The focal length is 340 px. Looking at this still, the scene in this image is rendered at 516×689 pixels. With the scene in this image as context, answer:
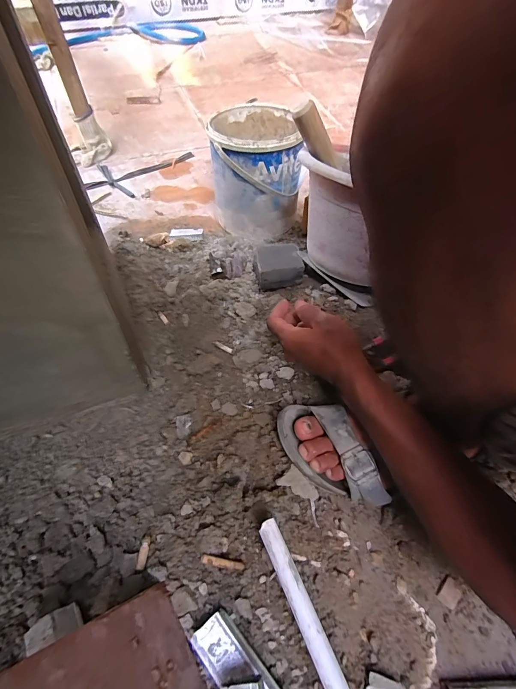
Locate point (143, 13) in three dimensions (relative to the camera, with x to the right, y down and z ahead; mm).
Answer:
(-426, -1228, 1254)

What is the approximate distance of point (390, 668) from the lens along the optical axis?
0.302 meters

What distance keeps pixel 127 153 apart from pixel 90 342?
2.410 feet

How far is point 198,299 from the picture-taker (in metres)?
0.564

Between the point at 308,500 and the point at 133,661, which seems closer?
the point at 133,661

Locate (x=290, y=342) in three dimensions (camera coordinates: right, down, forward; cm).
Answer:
(3.6, -0.3, 37.9)

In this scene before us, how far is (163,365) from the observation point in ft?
1.743

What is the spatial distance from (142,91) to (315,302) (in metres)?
0.986

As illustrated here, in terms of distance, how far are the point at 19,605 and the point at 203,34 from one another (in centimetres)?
169.9

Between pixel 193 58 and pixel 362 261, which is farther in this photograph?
pixel 193 58

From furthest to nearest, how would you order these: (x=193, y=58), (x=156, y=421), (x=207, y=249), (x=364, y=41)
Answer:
(x=364, y=41)
(x=193, y=58)
(x=207, y=249)
(x=156, y=421)

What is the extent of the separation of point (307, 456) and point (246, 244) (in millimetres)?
436

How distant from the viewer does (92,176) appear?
2.663 feet

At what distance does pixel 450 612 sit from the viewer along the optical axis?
33.4 centimetres

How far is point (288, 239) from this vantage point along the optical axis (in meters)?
0.699

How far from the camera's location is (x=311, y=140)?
47.2 cm

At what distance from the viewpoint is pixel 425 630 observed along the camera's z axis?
321mm

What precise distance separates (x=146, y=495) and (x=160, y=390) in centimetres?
15.1

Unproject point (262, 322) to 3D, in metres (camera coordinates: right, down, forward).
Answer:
(0.007, -0.034, 0.528)

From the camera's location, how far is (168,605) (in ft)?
0.983

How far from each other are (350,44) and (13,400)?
5.473 feet

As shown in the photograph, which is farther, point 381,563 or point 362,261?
point 362,261

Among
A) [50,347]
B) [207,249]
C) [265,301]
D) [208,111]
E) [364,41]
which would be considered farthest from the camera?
[364,41]
